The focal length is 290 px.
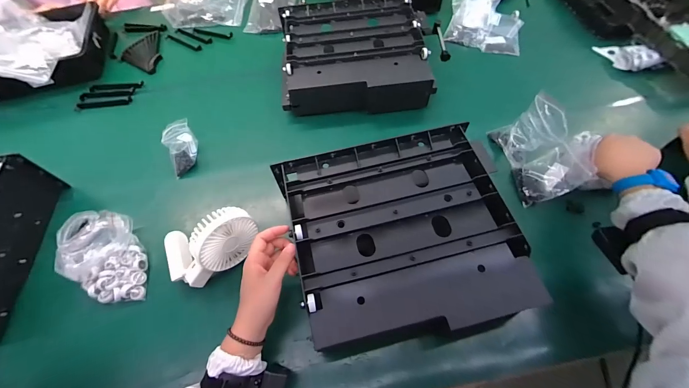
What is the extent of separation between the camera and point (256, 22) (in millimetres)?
940

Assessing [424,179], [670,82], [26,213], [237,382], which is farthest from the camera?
[670,82]

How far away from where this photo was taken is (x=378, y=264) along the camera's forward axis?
41.0cm

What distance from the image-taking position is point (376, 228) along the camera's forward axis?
17.25 inches

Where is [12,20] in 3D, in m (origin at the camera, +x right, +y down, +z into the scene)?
(-0.992, -0.516, 0.870)

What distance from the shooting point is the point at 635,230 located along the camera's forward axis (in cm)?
40.0

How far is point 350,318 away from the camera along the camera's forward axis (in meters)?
0.375

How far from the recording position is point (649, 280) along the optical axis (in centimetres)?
35.6

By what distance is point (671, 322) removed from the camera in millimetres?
342

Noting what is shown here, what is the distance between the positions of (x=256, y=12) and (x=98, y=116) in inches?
22.37

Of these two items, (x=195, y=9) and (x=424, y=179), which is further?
(x=195, y=9)

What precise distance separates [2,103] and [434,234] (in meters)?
1.229

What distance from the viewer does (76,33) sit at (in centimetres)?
87.8

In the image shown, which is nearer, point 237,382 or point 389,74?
point 237,382

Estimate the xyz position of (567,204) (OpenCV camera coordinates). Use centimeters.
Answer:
(42.7, 2.0, 55.9)

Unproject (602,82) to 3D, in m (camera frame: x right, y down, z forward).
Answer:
(0.652, -0.280, 0.736)

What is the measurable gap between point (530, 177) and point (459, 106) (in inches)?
10.25

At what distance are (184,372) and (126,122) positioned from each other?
620 millimetres

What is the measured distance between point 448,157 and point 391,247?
0.637ft

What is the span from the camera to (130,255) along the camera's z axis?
1.709 feet

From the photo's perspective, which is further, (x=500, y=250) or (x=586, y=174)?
(x=586, y=174)

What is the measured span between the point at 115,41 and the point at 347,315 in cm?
115.9

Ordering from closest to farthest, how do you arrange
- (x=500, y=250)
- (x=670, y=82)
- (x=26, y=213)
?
(x=500, y=250) < (x=26, y=213) < (x=670, y=82)
